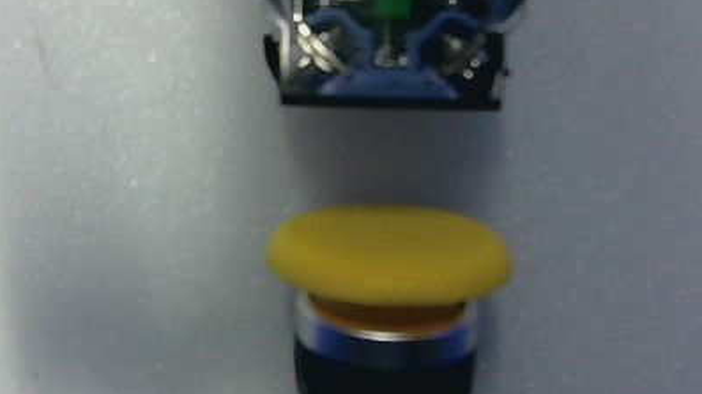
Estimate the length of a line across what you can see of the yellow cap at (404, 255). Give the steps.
Physical span: about 3.8 cm
Edges: (267, 255), (508, 255)
Span in the image = 508 - 267 = 241 px
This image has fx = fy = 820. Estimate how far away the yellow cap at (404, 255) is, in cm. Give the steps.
Distance = focal length * physical span / span in the image = 820 * 3.8 / 241 = 12.9 cm
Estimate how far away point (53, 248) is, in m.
0.15
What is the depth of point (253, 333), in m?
0.15
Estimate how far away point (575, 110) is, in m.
0.15
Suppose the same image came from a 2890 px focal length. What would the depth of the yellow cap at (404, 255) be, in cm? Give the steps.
Distance = focal length * physical span / span in the image = 2890 * 3.8 / 241 = 45.6 cm
